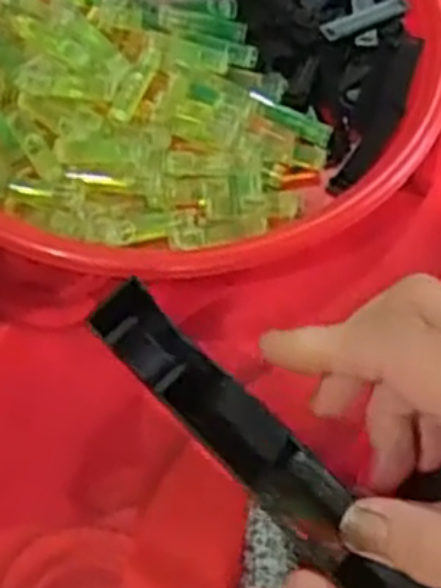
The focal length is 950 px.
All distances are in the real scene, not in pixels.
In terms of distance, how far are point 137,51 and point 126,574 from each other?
0.769ft

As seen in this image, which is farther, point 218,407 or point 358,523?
point 218,407

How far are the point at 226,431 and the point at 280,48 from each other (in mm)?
196

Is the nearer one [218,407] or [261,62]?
[218,407]

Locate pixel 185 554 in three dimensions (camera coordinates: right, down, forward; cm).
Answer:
(-1.3, 9.4, 34.6)

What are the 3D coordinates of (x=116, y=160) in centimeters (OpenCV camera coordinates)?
(-4.3, -5.5, 40.0)

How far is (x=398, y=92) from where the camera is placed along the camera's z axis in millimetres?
430

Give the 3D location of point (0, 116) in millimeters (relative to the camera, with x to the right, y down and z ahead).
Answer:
(-93, -75, 416)

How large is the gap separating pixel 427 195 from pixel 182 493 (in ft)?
0.558

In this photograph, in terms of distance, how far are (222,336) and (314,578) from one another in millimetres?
120

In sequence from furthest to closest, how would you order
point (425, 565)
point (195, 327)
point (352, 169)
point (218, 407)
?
point (352, 169) → point (195, 327) → point (218, 407) → point (425, 565)

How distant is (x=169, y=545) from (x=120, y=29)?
23.7 cm

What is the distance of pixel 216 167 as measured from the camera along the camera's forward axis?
0.407 m

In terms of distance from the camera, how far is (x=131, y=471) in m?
0.360

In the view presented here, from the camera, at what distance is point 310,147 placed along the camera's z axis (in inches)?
16.58

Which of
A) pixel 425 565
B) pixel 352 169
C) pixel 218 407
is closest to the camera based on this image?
pixel 425 565

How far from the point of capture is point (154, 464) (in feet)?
1.185

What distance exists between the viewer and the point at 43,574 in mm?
345

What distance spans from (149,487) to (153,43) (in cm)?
20.3

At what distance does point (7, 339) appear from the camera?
15.26 inches

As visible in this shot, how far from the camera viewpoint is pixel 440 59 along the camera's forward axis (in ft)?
1.361

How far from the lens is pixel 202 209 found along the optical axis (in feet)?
1.324

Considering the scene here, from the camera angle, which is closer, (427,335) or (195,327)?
(427,335)
